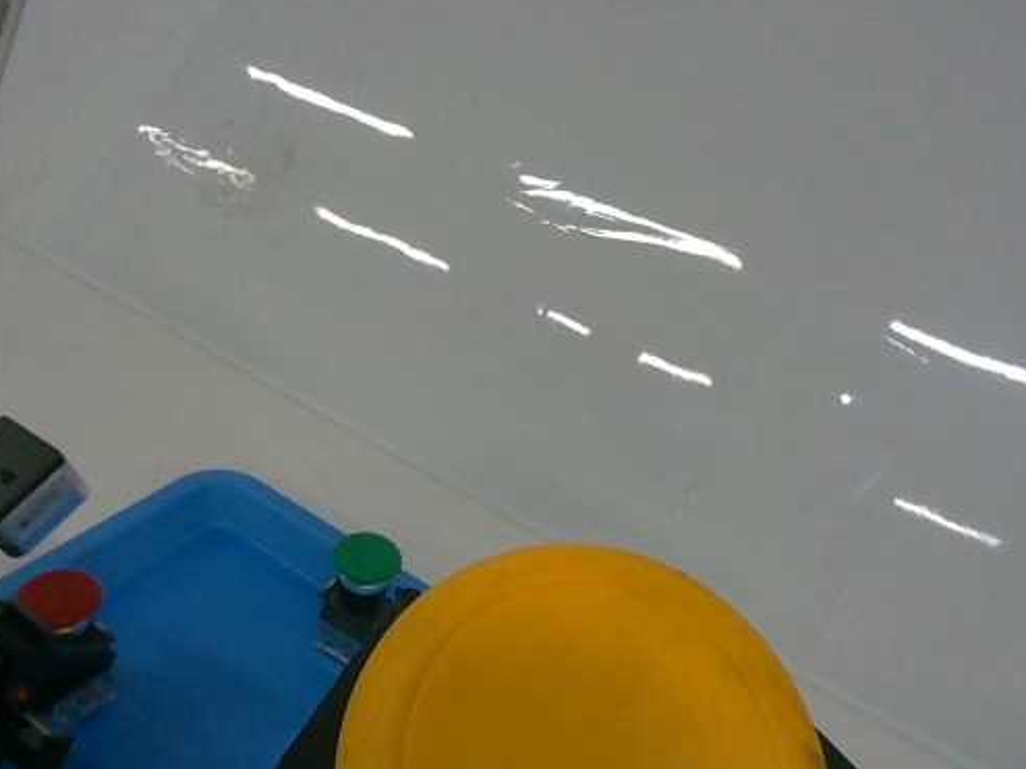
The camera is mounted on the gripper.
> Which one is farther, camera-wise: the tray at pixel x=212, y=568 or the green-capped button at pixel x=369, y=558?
The tray, it's more distant.
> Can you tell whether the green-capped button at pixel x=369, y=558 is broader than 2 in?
No.
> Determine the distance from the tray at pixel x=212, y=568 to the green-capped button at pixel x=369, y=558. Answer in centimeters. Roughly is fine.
roughly 13 cm
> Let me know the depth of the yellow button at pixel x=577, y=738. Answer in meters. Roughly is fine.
It's 0.07 m away.
